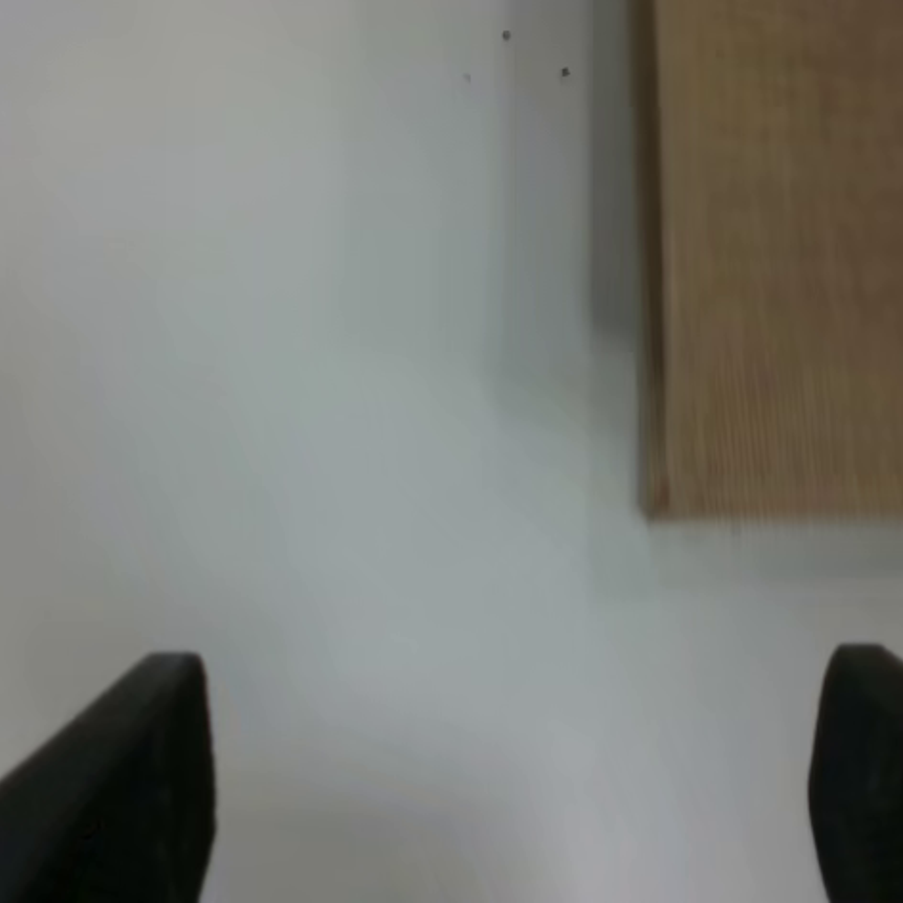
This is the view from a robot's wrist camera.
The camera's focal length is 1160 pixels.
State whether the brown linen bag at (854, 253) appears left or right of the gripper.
My answer: right.

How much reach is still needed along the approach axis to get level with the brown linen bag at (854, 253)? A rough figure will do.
Roughly 10in ahead of the tips.

